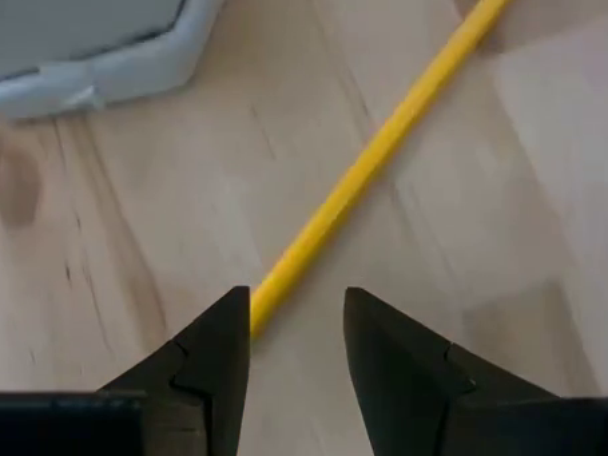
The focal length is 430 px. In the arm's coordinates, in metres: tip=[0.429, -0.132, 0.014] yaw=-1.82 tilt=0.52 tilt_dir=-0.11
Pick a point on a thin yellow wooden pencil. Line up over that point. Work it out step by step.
Thin yellow wooden pencil: at (298, 256)
Spot straight below the gripper: (304, 308)
Gap right in the picture ≈ -0.002 m
Gap up in the picture ≈ 0.015 m
Picture right, in the arm's axes = (cos(yaw), sin(yaw)) = (cos(-1.82), sin(-1.82)) = (-0.247, -0.969)
Picture up, in the arm's axes = (-sin(yaw), cos(yaw)) = (0.969, -0.247)
Move = gap right × picture right + gap up × picture up = -0.002 × (-0.247, -0.969) + 0.015 × (0.969, -0.247) = (0.015, -0.002) m
Target = tip + move = (0.429, -0.132) + (0.015, -0.002) = (0.444, -0.134) m
Length of the move = √(0.015² + (-0.002)²) = 0.015 m
Lined up before the move (within 0.02 m)? 0.015 < 0.02, so yes
